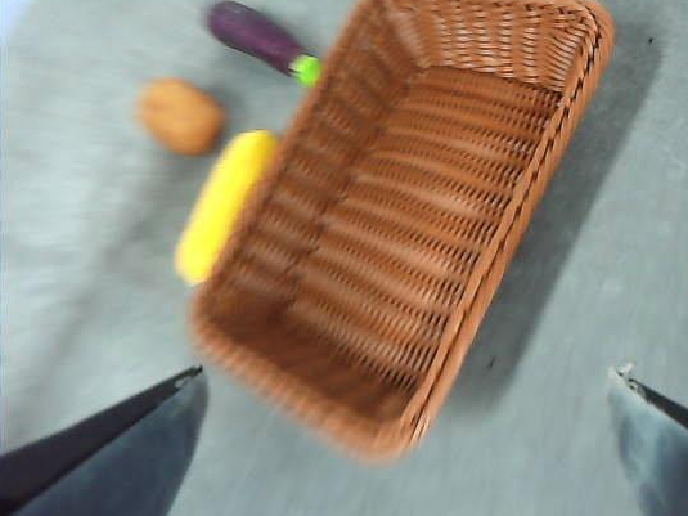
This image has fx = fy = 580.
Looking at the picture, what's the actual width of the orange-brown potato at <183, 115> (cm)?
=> 7.3 centimetres.
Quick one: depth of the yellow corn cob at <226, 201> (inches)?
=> 17.3 inches.
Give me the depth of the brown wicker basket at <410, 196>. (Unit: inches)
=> 16.3 inches.
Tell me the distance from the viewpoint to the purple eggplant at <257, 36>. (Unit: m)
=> 0.490 metres.
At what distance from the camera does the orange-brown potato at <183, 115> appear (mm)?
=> 479 millimetres.
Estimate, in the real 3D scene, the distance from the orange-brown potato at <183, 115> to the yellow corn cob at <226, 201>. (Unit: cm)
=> 9.9 centimetres.
